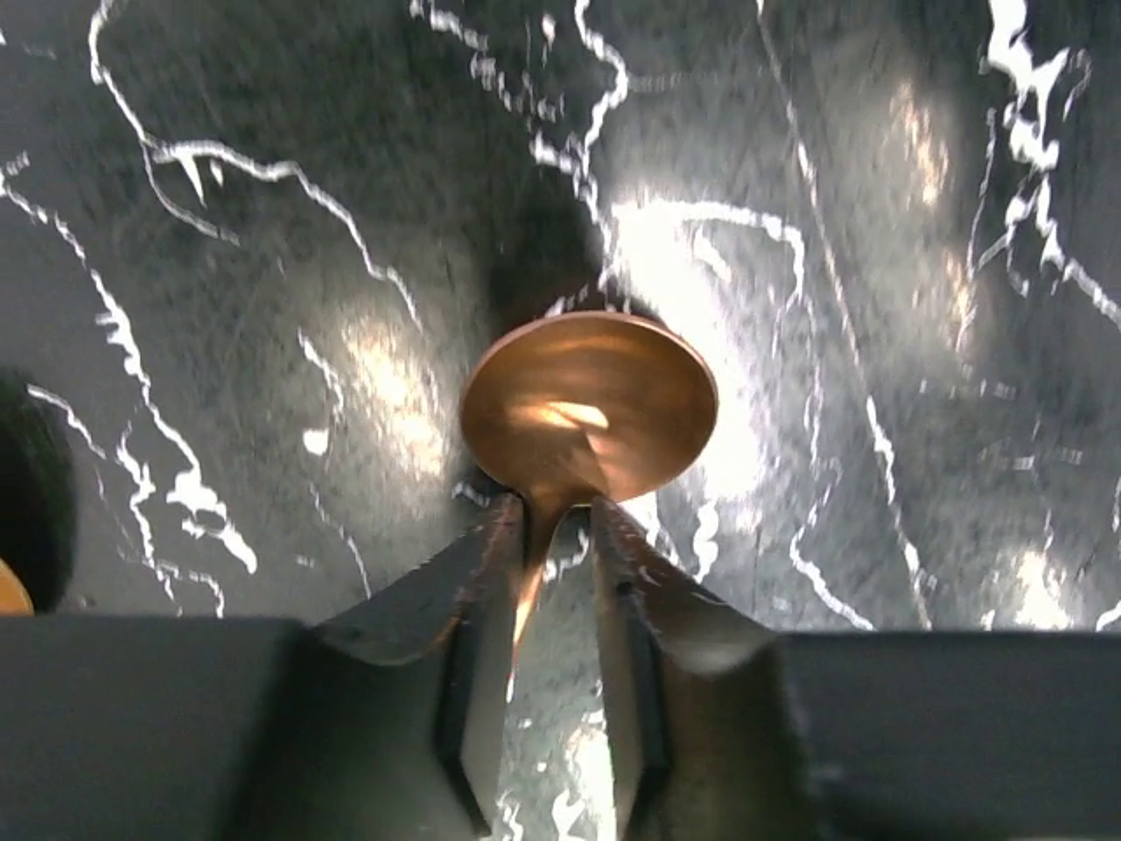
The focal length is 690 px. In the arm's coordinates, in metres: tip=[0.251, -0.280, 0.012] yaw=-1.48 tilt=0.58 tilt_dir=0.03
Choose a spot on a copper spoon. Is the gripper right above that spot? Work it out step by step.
Copper spoon: pixel (585, 407)
Where the gripper would land: (554, 515)
Error right in the picture ≈ 0.006 m
Error up in the picture ≈ 0.026 m
Picture right, in the arm's axes = (cos(yaw), sin(yaw)) = (cos(-1.48), sin(-1.48)) = (0.091, -0.996)
Picture up, in the arm's axes = (-sin(yaw), cos(yaw)) = (0.996, 0.091)
Move = error right × picture right + error up × picture up = 0.006 × (0.091, -0.996) + 0.026 × (0.996, 0.091) = (0.026, -0.004) m
Target = tip + move = (0.251, -0.280) + (0.026, -0.004) = (0.277, -0.284) m
Length of the move = √(0.026² + (-0.004)²) = 0.026 m
Lined up (within 0.02 m)? 0.026 ≥ 0.02, so no
